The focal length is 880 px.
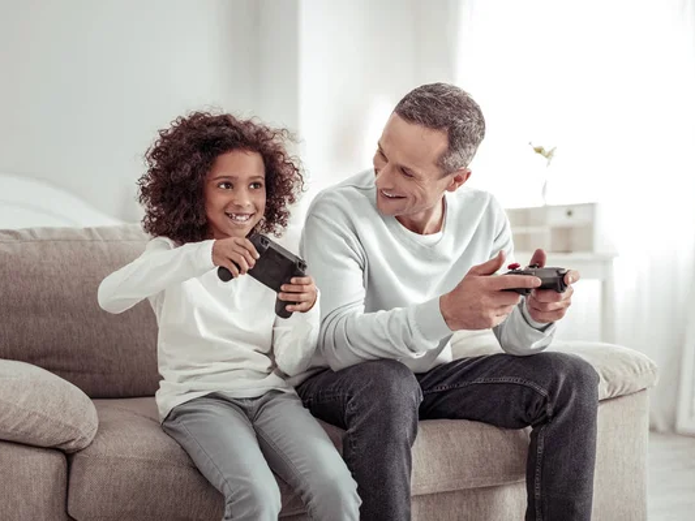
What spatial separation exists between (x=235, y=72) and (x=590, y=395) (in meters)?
2.92

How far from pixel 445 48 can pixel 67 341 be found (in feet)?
9.95

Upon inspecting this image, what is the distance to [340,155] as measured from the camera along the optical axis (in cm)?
428

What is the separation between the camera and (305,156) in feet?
13.5

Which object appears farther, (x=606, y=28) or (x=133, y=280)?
(x=606, y=28)

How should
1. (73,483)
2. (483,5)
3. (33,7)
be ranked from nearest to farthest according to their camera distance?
(73,483) < (33,7) < (483,5)

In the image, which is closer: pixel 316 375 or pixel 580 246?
pixel 316 375

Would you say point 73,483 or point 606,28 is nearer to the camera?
point 73,483

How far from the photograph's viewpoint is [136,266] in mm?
1518

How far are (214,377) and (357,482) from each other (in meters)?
0.32

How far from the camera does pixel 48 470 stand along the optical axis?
1.39m

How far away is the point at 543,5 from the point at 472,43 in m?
0.45

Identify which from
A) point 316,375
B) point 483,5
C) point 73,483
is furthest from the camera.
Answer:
point 483,5

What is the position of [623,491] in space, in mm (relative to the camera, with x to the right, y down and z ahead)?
(581, 487, 1857)

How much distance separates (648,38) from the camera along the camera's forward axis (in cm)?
347

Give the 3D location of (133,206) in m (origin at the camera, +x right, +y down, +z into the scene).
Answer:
(-0.91, -0.23, 3.73)

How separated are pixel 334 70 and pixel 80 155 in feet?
4.35

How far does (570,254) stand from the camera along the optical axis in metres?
3.53

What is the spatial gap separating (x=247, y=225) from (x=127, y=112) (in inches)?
87.7

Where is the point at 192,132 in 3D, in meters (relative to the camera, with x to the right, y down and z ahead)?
(-0.31, -0.26, 1.77)

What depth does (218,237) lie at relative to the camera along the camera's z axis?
67.8 inches

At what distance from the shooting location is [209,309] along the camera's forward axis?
160cm

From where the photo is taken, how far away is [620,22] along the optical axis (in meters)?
3.58
